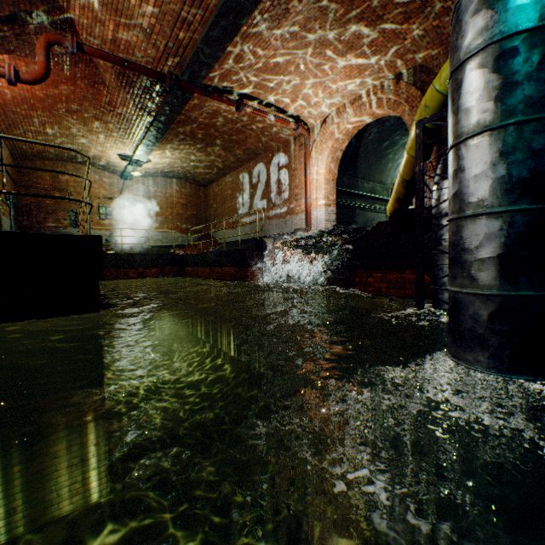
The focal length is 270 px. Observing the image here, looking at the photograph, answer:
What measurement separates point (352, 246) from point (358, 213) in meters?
6.79

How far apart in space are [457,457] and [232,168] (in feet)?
48.2

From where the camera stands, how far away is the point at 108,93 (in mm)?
8234

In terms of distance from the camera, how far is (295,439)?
656 centimetres

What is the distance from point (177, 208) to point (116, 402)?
11968 millimetres

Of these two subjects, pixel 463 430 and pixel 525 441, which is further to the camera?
pixel 463 430

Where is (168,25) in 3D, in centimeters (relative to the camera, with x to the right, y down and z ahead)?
(-221, -523, 577)

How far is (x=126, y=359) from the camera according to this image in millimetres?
12508

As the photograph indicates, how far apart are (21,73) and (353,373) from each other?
9.19 metres

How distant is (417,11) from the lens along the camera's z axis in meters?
5.75

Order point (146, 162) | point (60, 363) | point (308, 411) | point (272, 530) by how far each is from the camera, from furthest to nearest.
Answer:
point (146, 162)
point (308, 411)
point (272, 530)
point (60, 363)

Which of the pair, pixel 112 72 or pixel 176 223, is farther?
pixel 176 223

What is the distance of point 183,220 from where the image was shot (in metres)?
17.4

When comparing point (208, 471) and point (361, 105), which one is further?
point (361, 105)

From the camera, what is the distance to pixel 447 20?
19.2 feet

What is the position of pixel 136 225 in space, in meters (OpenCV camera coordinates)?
(-7.85, -2.73, 15.76)

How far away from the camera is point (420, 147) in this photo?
12.5ft

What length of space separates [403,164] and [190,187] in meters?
15.3

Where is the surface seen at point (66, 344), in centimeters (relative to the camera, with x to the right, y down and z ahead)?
(-312, 109, 413)

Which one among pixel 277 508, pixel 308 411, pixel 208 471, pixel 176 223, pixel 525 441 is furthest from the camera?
pixel 176 223

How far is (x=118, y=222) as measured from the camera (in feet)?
49.9

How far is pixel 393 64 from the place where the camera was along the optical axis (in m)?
7.07

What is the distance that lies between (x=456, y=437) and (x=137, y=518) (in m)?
5.09
